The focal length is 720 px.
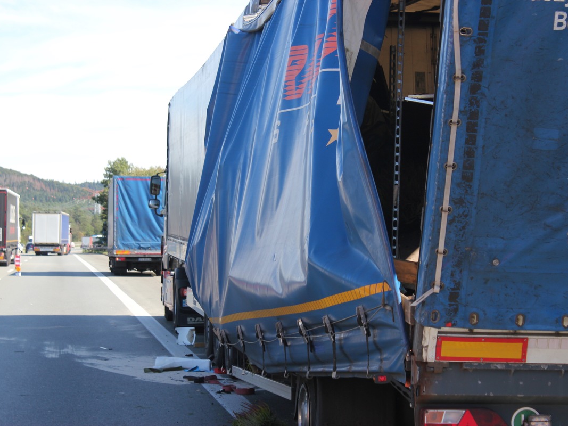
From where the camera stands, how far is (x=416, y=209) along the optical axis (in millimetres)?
6326

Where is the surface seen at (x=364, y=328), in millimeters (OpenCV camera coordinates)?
(432, 619, 3842)

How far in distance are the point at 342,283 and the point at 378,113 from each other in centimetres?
214

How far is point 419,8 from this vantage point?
6.31 metres

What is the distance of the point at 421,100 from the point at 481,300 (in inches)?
67.1

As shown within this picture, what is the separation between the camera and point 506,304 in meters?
3.62

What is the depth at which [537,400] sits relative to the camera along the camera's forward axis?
3.79 meters

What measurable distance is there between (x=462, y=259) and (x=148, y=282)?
24109 mm

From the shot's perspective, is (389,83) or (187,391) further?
(187,391)

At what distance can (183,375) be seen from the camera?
9.42 metres

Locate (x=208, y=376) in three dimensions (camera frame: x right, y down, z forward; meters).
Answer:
(-0.94, 2.04, 8.96)

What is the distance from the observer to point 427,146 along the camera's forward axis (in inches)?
245

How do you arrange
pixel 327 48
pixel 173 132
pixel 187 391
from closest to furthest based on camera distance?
pixel 327 48, pixel 187 391, pixel 173 132

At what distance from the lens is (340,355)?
4.19 meters

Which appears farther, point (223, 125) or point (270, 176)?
point (223, 125)

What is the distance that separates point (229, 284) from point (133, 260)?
24137mm

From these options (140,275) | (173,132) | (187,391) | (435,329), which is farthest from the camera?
(140,275)

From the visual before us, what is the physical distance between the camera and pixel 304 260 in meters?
4.26

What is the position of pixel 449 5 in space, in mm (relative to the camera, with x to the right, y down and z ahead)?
(818, -1027, 3528)

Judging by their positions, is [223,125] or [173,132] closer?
[223,125]

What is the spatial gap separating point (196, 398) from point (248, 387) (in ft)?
2.16

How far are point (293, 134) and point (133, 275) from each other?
27.2 meters

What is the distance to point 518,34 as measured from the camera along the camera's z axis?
3513mm
